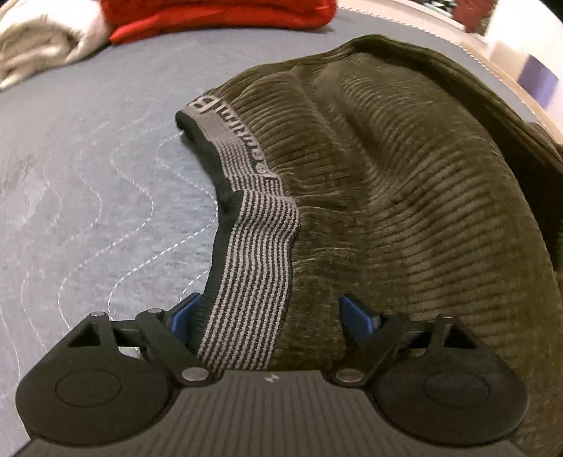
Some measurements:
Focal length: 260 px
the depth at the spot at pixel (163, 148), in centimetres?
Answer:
Maybe 24.1cm.
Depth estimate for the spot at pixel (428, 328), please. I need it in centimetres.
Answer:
It's about 8.2cm away.
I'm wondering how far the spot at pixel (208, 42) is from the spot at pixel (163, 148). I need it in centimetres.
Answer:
It's about 36.4cm.
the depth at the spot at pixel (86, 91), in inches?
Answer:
I'd say 13.0in.
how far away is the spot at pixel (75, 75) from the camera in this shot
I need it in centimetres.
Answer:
Roughly 39.3cm from the viewpoint.
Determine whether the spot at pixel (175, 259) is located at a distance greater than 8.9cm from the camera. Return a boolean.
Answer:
true
